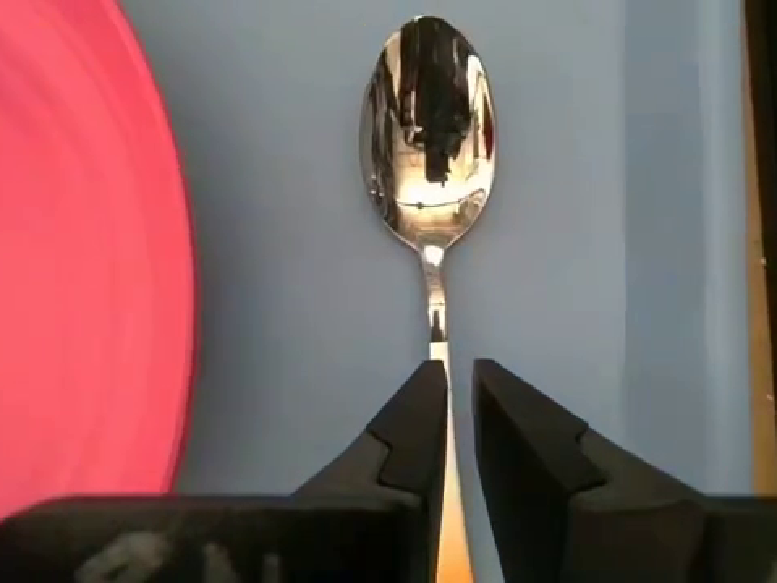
1. Looking at a transparency of this image from the side where it reads correctly, is the tray @ (x=580, y=243) to the left or right?
right
2. Would a gripper nudging the tray @ (x=580, y=243) straight to the image's closest side edge push it left or right?
right
